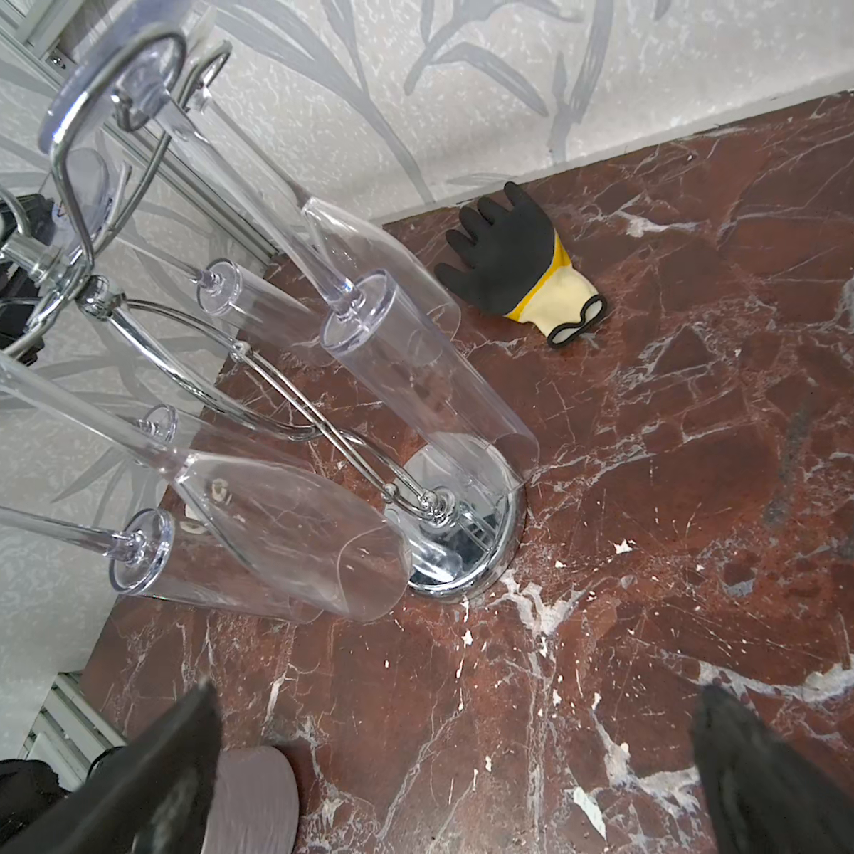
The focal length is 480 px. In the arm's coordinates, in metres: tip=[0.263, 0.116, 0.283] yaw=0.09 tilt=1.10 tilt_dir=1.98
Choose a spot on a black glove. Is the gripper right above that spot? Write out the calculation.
Black glove: pixel (522, 280)
Where the gripper would land: (682, 725)
Gap right in the image ≈ -0.057 m
Gap up in the image ≈ 0.369 m
Image right, in the arm's axes = (cos(yaw), sin(yaw)) = (cos(0.09), sin(0.09)) = (0.996, 0.090)
Image up, in the arm's axes = (-sin(yaw), cos(yaw)) = (-0.090, 0.996)
Move = gap right × image right + gap up × image up = -0.057 × (0.996, 0.090) + 0.369 × (-0.090, 0.996) = (-0.090, 0.362) m
Target = tip + move = (0.263, 0.116) + (-0.090, 0.362) = (0.173, 0.478) m
Length of the move = √((-0.090)² + 0.362²) = 0.373 m
Lined up (within 0.02 m)? 0.373 ≥ 0.02, so no
